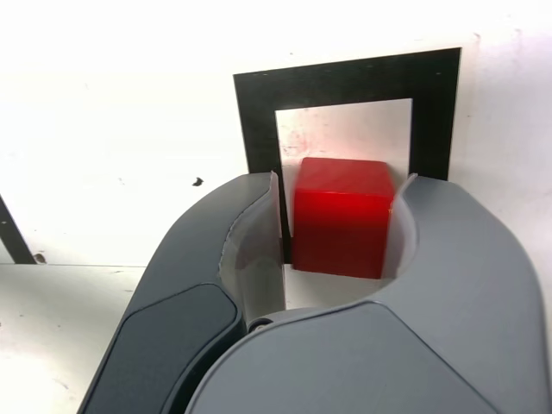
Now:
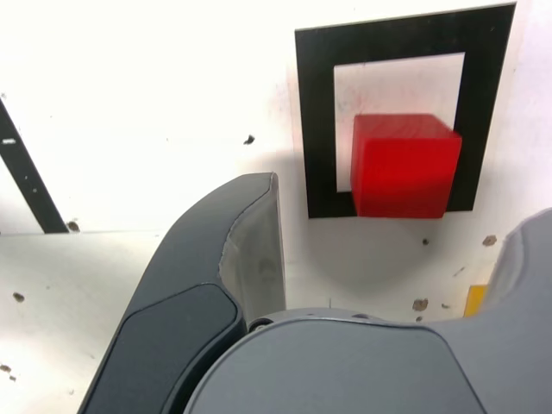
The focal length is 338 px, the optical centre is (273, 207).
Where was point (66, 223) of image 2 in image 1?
[34, 255]
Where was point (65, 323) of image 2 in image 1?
[40, 350]
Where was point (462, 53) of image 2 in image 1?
[409, 99]
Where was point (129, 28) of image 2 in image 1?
[77, 73]
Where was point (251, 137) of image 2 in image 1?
[199, 180]
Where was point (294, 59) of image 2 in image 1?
[235, 104]
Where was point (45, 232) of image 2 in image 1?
[15, 262]
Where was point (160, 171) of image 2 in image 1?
[116, 209]
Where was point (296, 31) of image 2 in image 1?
[235, 76]
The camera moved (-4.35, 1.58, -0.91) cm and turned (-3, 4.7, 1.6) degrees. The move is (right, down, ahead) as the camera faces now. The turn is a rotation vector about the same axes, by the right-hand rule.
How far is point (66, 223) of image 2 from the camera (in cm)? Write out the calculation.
In image 1: (34, 255)
Lens distortion: small
Without the rotation = (34, 255) rotated by (3, -4.7, -1.6) degrees = (-7, 247)
Shift in x = -7 - 66 = -73 px
Pixels from centre = -7 - 273 = -280 px
Depth = (focal length * move right - pixels from centre * move ahead) / shift = (338 * (-4.35) - (-280) * (-0.91)) / (-73) = (-1470.3 - 254.8) / (-73) = -1725.1 / (-73) = 23.6 cm
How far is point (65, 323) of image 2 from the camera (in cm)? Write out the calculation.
In image 1: (40, 350)
Lens distortion: small
Without the rotation = (40, 350) rotated by (3, -4.7, -1.6) degrees = (6, 345)
Shift in x = 6 - 65 = -59 px
Pixels from centre = 6 - 273 = -267 px
Depth = (focal length * move right - pixels from centre * move ahead) / shift = (338 * (-4.35) - (-267) * (-0.91)) / (-59) = (-1470.3 - 242.97) / (-59) = -1713.27 / (-59) = 29.0 cm
